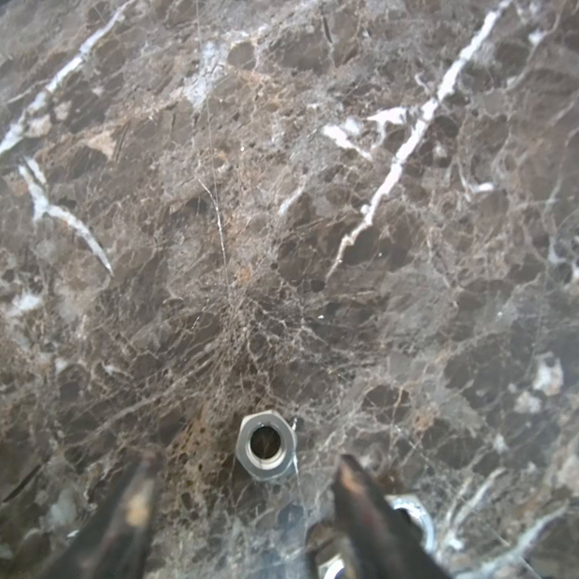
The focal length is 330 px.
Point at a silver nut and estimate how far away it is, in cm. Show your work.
Location: (268, 465)
Opposite edges: (236, 446), (296, 446)
Size in the image = 296 - 236 = 60 px
Physical size: about 2.4 cm
Depth = focal length * physical size / size in the image = 330 * 2.4 / 60 = 13.2 cm
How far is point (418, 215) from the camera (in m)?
0.152
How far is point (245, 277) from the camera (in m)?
0.146
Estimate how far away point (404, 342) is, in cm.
13.9
